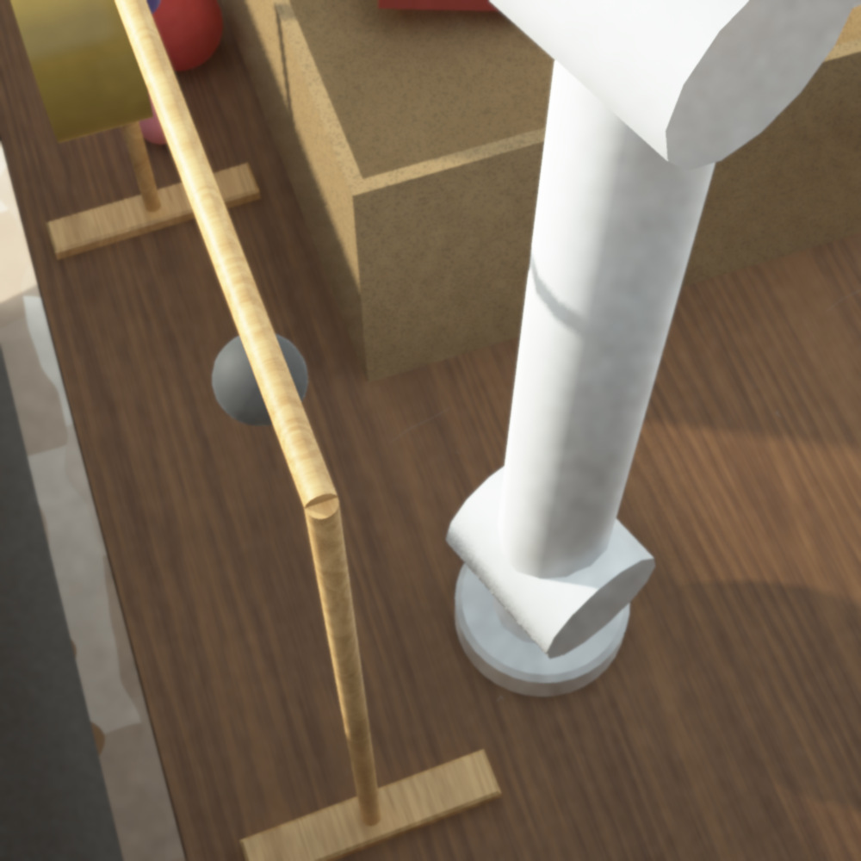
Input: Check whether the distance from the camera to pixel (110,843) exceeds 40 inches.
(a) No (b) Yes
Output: b
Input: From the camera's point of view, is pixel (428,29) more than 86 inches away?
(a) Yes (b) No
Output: b
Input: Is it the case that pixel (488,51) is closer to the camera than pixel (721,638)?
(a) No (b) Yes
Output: a
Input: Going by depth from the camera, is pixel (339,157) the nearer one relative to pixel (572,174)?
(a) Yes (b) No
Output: b
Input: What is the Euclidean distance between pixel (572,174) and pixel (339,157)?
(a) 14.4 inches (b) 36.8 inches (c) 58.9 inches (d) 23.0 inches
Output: a
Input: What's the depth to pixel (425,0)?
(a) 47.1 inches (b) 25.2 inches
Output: a
